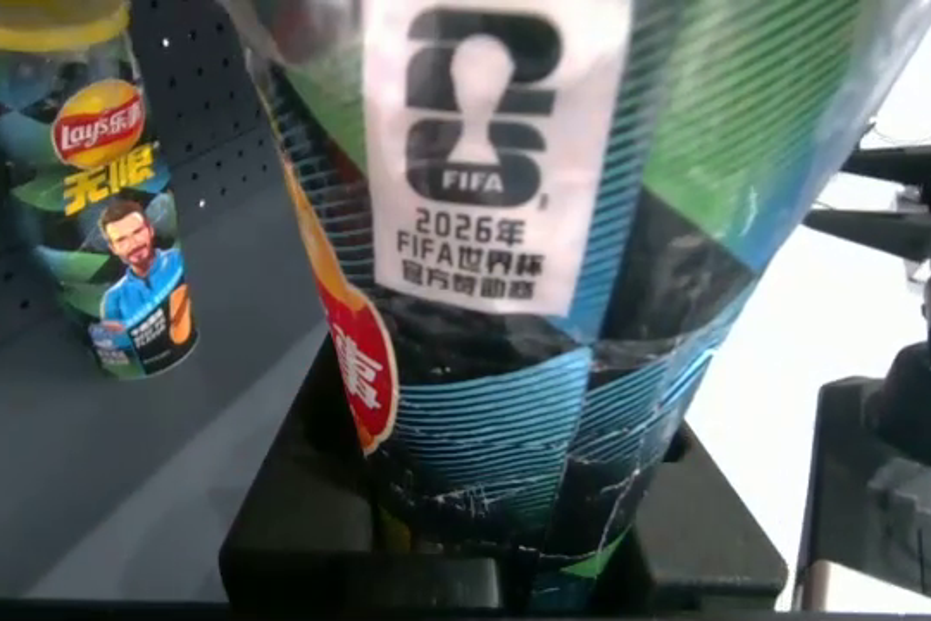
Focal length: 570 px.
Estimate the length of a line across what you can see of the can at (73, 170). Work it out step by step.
Physical span ~ 6.9 cm
Edges: (9, 200), (155, 134)
Span in pixels = sqrt((155 - 9)**2 + (200 - 134)**2) = 160 px
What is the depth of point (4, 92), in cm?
21.5
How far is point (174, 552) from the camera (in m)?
0.268
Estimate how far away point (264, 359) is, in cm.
36.6
